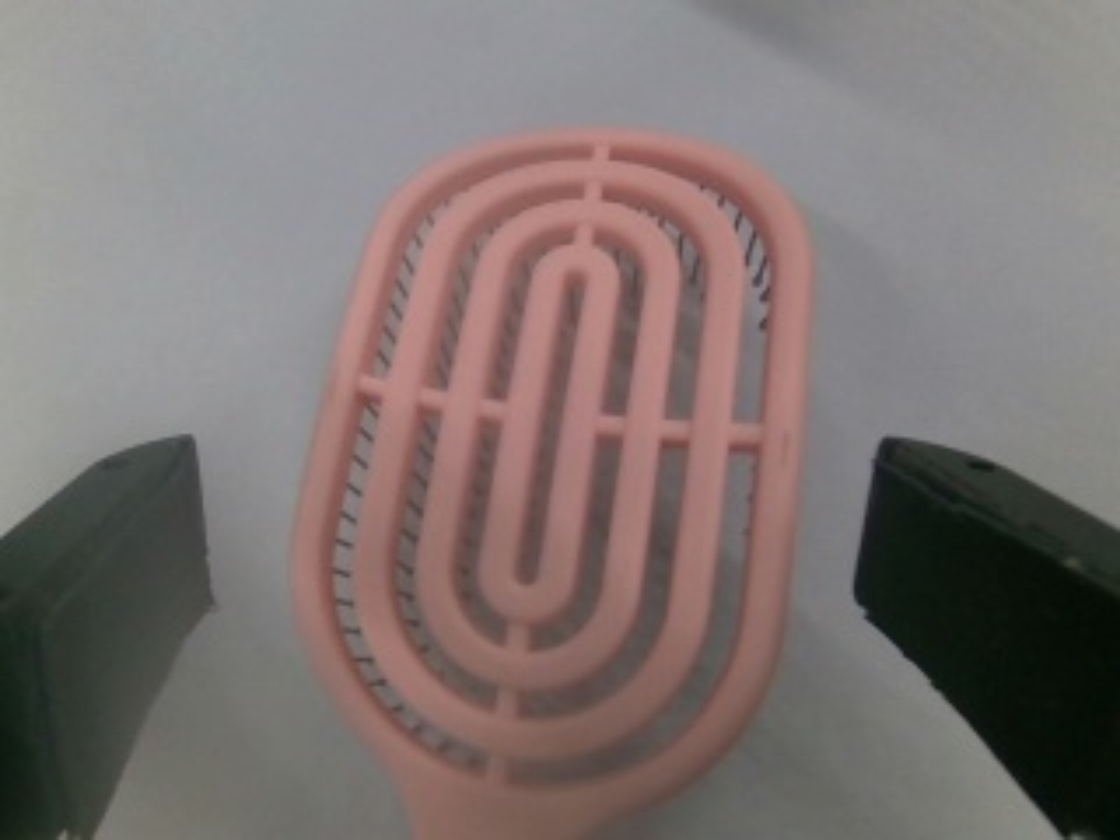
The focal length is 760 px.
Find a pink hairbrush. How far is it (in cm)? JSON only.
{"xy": [558, 390], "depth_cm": 12.6}
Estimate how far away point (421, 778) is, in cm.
11.2
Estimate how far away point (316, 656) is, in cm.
11.5
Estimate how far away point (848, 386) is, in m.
0.147
